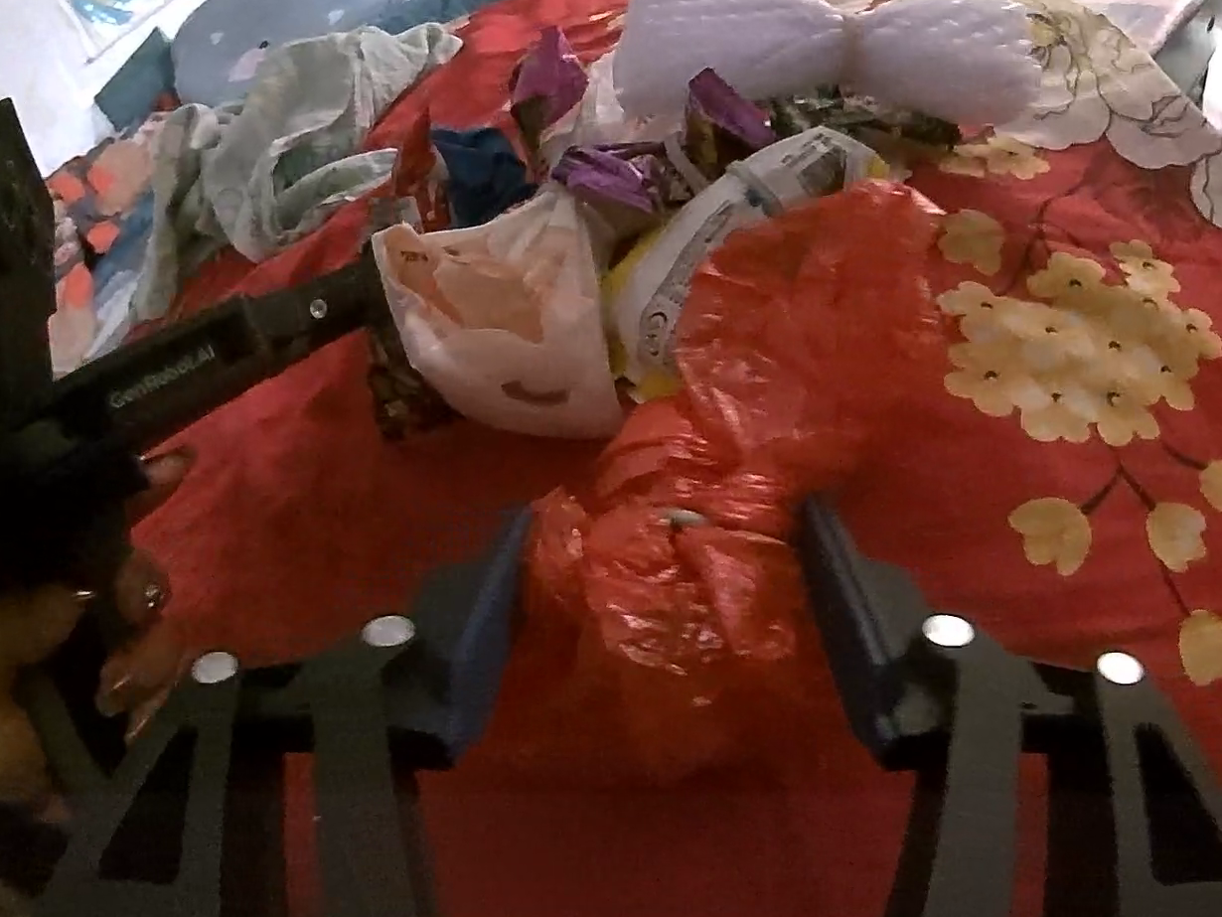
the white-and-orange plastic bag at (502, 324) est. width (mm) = 56
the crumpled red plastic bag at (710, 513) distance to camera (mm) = 111
